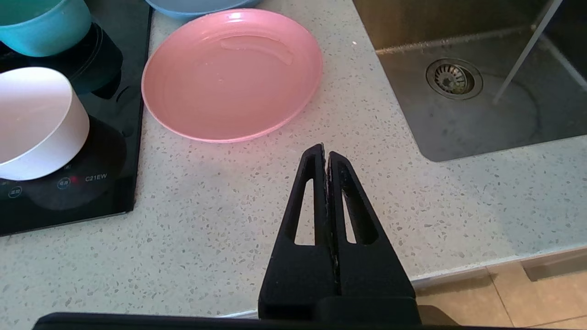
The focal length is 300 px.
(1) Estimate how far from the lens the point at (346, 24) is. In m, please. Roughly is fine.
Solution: 0.39 meters
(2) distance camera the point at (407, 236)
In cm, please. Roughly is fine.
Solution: 25 centimeters
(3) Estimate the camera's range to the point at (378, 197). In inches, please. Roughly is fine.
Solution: 11 inches
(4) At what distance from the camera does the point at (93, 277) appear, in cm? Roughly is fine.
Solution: 25 centimeters
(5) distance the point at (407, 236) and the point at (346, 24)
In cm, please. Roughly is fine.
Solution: 28 centimeters
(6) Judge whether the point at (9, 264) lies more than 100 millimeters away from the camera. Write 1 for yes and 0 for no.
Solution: 1
